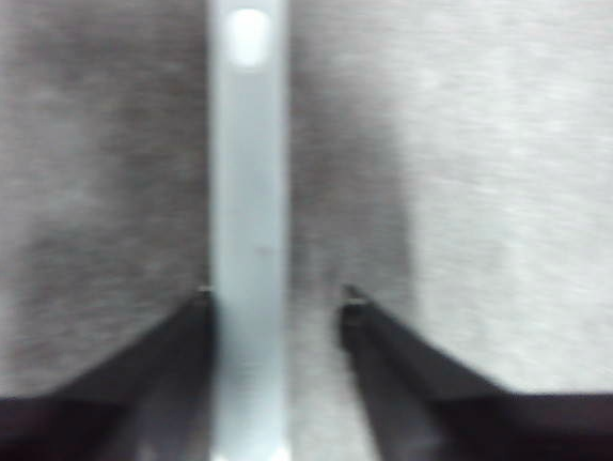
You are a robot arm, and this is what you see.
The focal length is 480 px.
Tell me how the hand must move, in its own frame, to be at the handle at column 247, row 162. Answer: left: 0.009 m, up: 0.038 m, forward: 0.015 m
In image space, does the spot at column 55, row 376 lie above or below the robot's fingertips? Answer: below
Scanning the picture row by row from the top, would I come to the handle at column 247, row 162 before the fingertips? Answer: yes
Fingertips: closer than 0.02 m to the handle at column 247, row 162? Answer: no
